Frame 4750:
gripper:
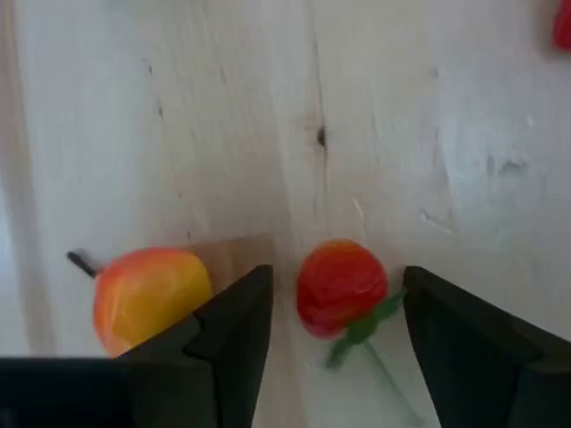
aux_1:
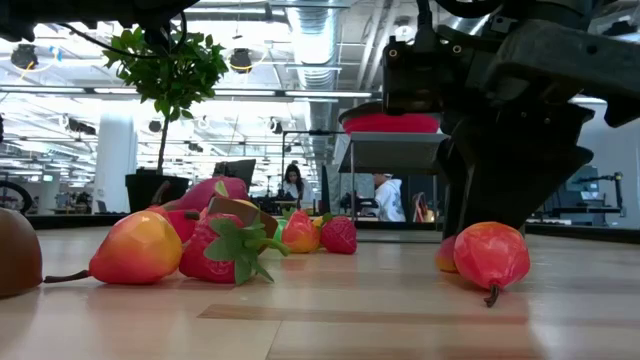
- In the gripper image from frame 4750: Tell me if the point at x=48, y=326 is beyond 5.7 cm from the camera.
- yep
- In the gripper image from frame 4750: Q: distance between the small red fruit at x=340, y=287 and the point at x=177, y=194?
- around 5.5 cm
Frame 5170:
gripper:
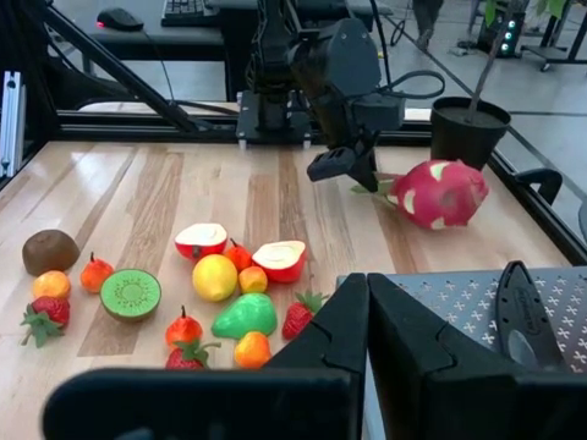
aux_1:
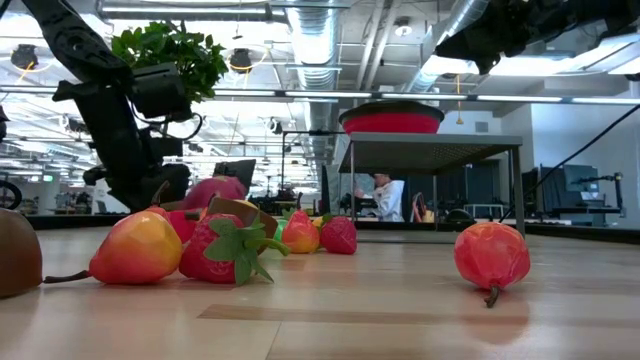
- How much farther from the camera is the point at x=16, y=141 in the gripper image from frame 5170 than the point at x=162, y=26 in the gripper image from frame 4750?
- 48.3 cm
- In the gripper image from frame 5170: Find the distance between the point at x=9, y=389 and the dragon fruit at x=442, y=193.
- around 45.1 cm
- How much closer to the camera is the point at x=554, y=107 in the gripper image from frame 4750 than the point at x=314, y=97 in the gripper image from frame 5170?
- 37.8 cm
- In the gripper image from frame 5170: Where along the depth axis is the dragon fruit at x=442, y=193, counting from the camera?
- around 45.5 cm
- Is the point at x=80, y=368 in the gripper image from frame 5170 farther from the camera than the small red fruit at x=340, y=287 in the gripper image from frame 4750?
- yep
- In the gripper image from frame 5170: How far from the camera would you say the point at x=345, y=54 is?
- around 40.1 cm
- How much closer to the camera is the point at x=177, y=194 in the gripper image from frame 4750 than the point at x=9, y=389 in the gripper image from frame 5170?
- 22.0 cm
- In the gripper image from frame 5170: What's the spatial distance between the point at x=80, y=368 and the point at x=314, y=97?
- around 36.8 cm
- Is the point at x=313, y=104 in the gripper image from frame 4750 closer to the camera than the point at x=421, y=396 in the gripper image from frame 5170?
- nope
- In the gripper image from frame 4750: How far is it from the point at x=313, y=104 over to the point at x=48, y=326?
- around 10.5 cm
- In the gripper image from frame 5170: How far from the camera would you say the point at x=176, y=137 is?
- around 67.8 cm
